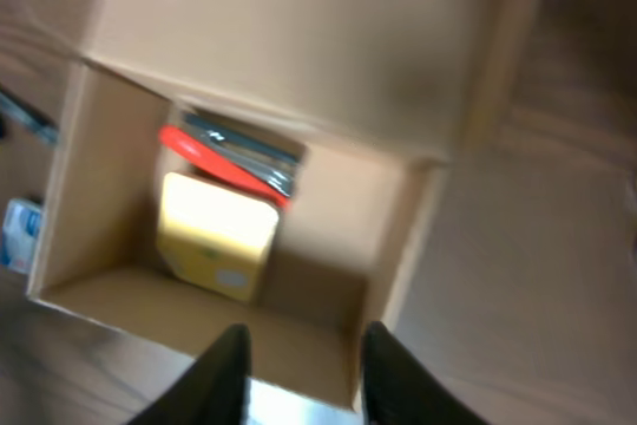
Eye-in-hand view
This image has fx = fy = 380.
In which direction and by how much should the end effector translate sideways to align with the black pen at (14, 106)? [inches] 9.1 inches left
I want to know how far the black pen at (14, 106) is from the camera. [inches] 12.0 inches
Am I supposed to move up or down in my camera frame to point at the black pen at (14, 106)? up
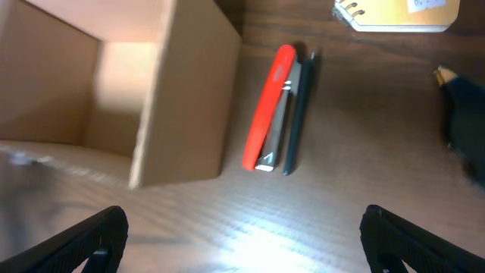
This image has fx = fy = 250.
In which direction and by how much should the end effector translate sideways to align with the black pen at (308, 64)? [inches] 2.1 inches right
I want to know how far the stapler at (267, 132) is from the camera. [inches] 7.7 inches
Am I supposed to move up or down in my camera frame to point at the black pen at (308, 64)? up
